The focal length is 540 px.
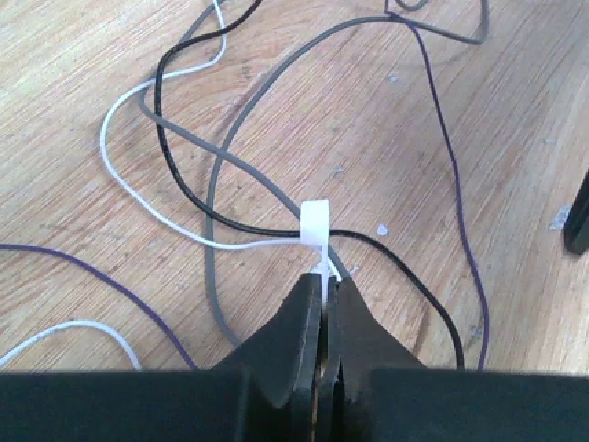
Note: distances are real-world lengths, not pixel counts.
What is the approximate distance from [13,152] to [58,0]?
0.100 metres

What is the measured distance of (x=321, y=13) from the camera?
299 mm

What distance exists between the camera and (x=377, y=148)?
0.249 m

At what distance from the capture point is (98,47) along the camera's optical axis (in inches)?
10.51

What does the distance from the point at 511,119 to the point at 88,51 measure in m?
0.212

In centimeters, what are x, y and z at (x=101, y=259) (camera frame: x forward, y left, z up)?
(20.6, 7.3, -1.5)

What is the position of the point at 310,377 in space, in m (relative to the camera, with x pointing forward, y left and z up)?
(0.080, -0.002, -0.023)

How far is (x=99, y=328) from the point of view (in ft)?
0.616

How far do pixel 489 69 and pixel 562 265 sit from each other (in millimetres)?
120

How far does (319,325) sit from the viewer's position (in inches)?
4.13

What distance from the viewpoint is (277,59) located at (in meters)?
0.275

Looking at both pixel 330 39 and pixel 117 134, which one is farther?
pixel 330 39

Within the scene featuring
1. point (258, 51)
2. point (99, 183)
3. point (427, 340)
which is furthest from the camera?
point (258, 51)

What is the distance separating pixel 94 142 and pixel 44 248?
5.3cm

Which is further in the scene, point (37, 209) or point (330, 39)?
point (330, 39)

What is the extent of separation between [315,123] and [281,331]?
16.9 cm

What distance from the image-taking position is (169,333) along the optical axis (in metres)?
0.193

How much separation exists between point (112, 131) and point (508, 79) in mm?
204

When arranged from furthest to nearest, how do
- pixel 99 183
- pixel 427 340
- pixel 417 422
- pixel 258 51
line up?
pixel 258 51, pixel 99 183, pixel 427 340, pixel 417 422

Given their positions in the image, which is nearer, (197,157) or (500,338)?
(500,338)

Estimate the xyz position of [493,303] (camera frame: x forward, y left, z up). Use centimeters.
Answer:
(21.1, -8.0, -3.3)

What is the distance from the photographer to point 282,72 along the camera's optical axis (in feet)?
0.886

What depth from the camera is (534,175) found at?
0.250 meters
